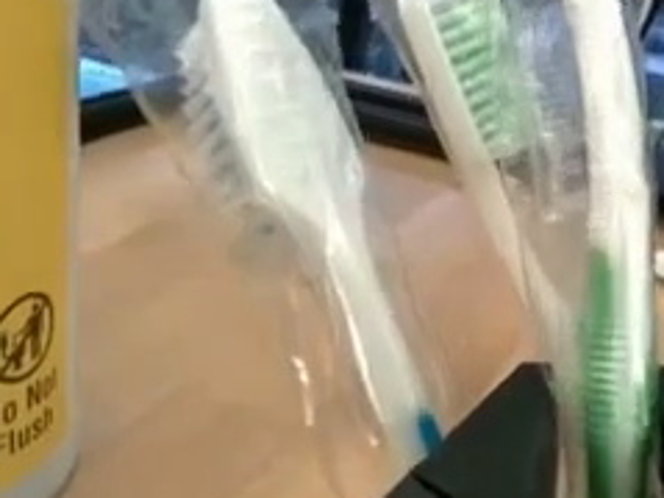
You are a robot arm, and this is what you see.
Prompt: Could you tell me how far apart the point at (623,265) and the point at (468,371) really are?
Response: 25.9 cm

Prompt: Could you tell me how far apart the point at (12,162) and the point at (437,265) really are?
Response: 26.0 cm

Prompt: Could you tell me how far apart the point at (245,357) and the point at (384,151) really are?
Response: 29.0 cm

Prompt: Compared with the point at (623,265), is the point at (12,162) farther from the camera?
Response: yes

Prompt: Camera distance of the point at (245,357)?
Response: 35.4 cm

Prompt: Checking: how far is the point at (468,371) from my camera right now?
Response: 35.7 cm

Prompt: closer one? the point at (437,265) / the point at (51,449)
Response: the point at (51,449)

